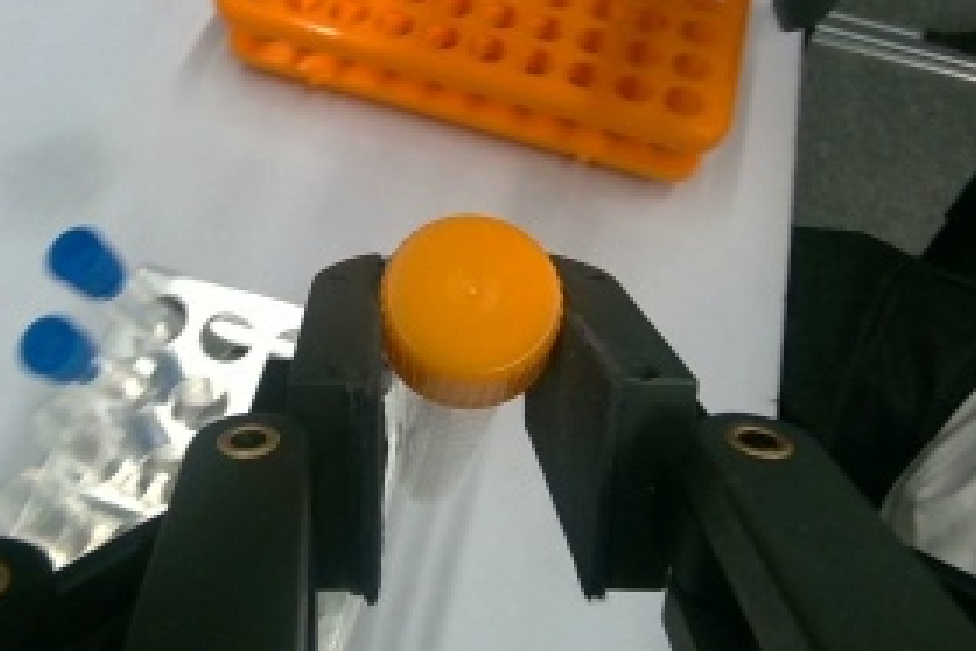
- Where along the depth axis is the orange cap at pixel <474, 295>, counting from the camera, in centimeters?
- 9.3 cm
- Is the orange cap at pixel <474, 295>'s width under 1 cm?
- No
